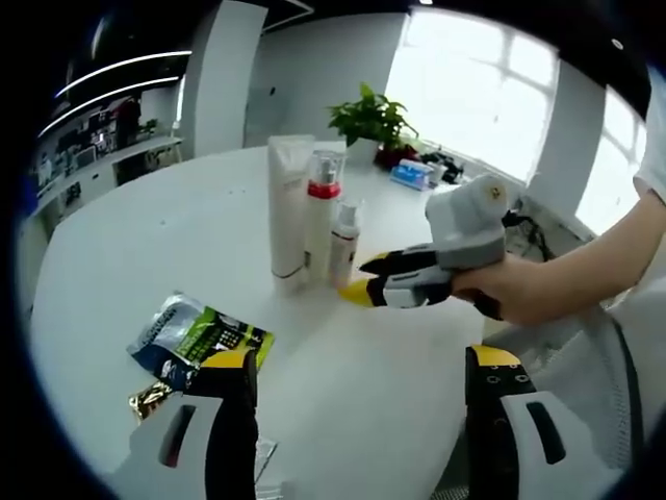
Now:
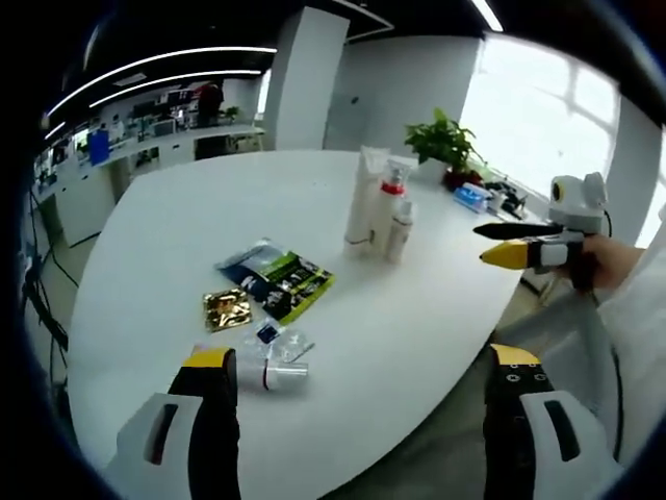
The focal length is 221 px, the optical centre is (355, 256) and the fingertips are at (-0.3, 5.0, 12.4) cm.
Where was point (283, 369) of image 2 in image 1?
out of view
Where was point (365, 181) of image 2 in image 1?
[282, 187]
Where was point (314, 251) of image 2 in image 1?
[238, 302]
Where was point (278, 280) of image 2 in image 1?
[201, 360]
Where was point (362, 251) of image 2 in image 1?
[298, 283]
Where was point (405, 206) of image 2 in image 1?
[346, 213]
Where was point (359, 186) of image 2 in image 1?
[274, 198]
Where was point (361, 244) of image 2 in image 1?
[295, 274]
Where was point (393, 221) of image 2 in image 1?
[333, 236]
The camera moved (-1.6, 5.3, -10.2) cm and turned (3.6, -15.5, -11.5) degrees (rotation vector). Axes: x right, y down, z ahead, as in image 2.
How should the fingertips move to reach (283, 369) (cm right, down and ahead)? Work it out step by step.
In image 1: out of view, so can't triangulate
Depth ≈ 17.8 cm
Right of the camera ≈ -6.6 cm
Down from the camera ≈ 10.4 cm
Offset = (right, down, depth) − fingertips = (-6.6, 10.4, 17.8) − (-0.3, 5.0, 12.4) = (-6.3, 5.4, 5.4) cm
Between the fingers? no
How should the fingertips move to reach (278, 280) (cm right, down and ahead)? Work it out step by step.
In image 1: (201, 360)
Lens distortion: too large to triangulate
Depth ≈ 29.9 cm
Right of the camera ≈ -10.9 cm
Down from the camera ≈ 3.4 cm
Offset = (right, down, depth) − fingertips = (-10.9, 3.4, 29.9) − (-0.3, 5.0, 12.4) = (-10.6, -1.6, 17.5) cm
Between the fingers? no
